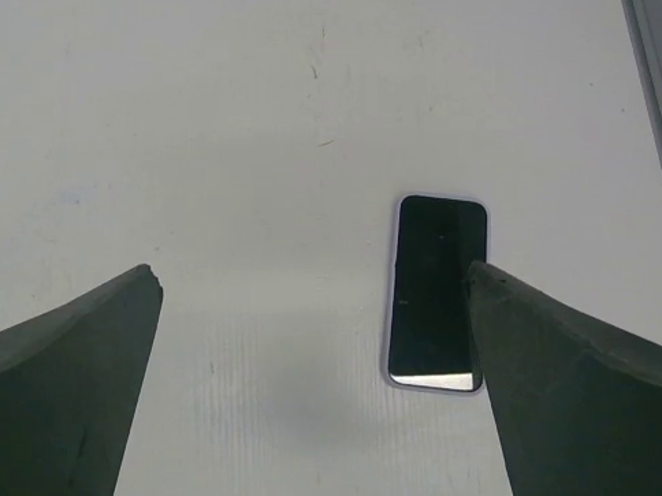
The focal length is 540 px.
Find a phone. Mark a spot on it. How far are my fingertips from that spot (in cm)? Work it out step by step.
Where the fingertips would meet: pixel (312, 273), depth ≈ 14.9 cm
Phone: pixel (442, 231), depth ≈ 41.2 cm
Ahead = object depth − fingertip depth = 41.2 − 14.9 = 26.3 cm
Right of the fingertips ≈ 9.8 cm
Down from the fingertips ≈ -0.2 cm
Straight-line distance = √(ahead² + right² + down²) = √(26.3² + 9.8² + (-0.2)²) = 28.1 cm
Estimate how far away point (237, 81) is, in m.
0.457
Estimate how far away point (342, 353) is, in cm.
39.3
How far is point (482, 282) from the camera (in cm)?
13.5
